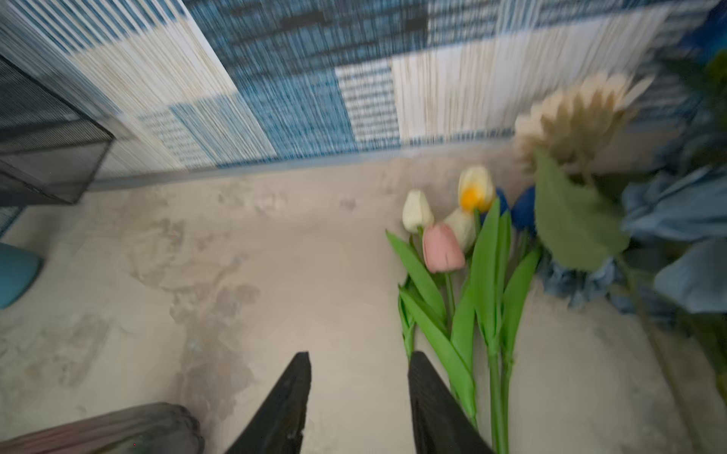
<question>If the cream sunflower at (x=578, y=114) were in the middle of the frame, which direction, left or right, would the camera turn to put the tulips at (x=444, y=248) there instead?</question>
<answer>Left</answer>
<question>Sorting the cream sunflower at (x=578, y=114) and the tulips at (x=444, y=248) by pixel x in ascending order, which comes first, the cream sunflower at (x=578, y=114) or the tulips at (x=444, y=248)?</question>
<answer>The tulips</answer>
